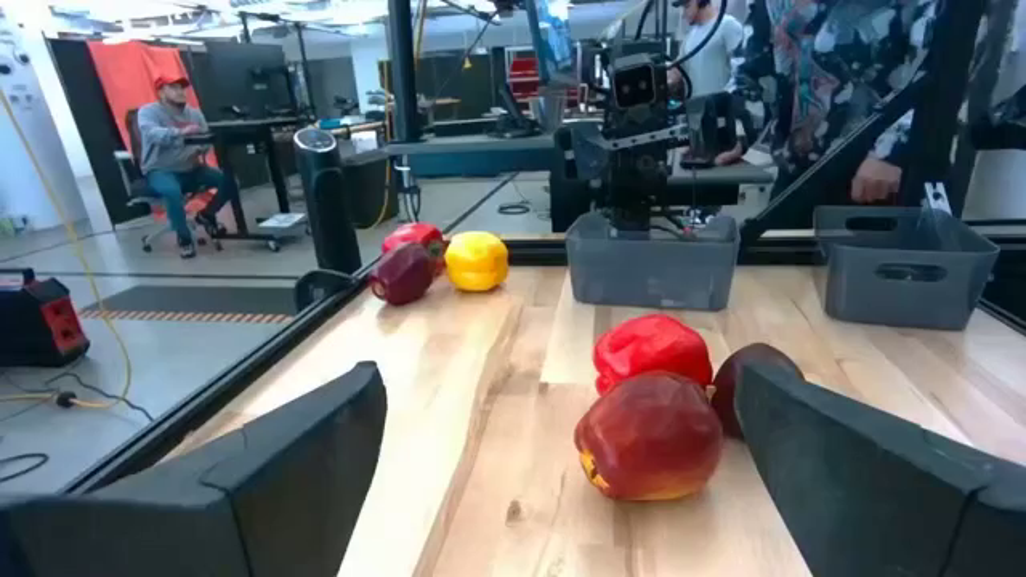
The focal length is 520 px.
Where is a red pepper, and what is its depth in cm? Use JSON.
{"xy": [650, 345], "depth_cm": 38.9}
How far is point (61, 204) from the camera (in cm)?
414.7
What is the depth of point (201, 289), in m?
3.387
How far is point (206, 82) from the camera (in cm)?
391.7
